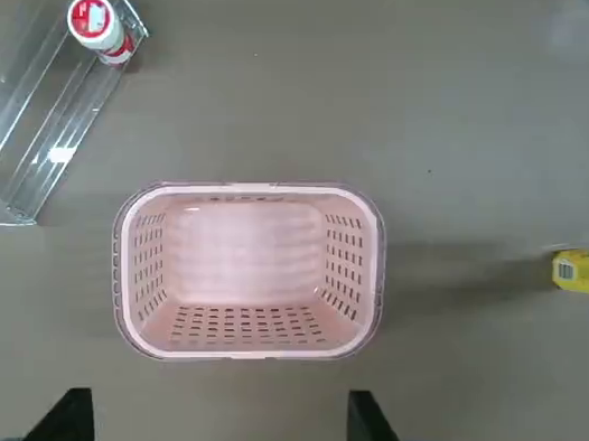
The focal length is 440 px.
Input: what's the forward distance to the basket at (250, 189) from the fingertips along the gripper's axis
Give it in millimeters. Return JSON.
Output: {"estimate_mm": 332}
